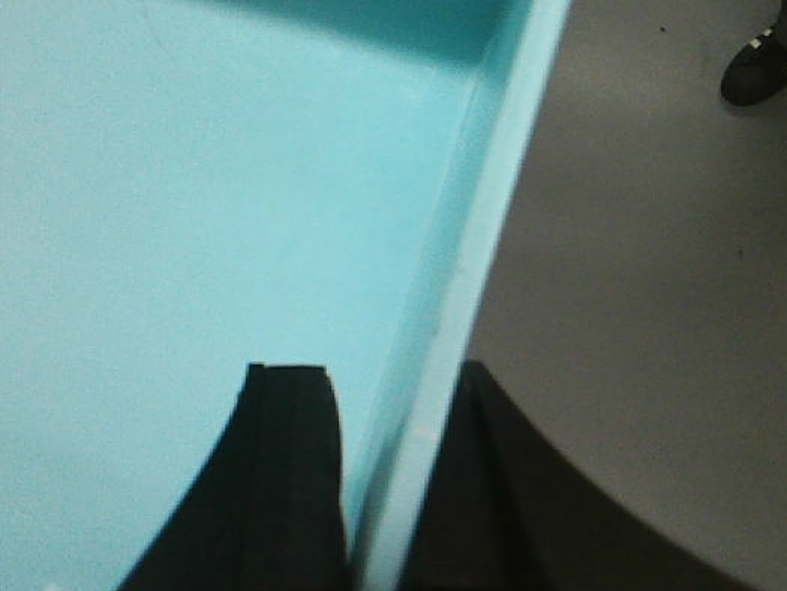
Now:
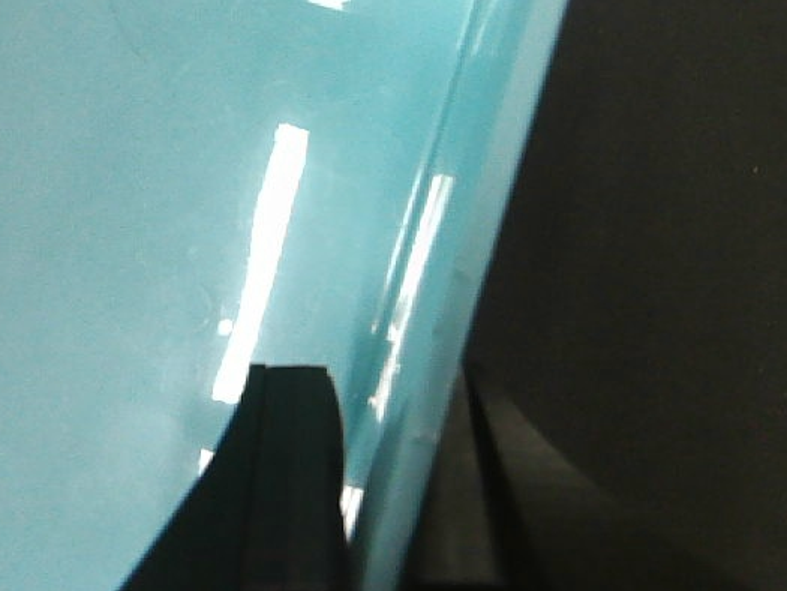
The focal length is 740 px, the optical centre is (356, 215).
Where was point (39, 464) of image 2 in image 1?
[50, 412]
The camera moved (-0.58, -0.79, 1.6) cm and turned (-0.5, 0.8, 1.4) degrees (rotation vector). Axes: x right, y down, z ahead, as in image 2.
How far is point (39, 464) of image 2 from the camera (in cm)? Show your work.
In image 1: (50, 412)
Lens distortion: small
Without the rotation = (50, 412) rotated by (0.5, -0.8, -1.4) degrees = (43, 414)
Shift in y = 414 - 464 = -50 px
Pixels from centre = 414 - 215 = 199 px
Depth = (focal length × move down - pixels from centre × move ahead) / shift = (740 × (-0.79) - 199 × 1.6) / (-50) = (-584.6 - 318.4) / (-50) = -903 / (-50) = 18.1 cm
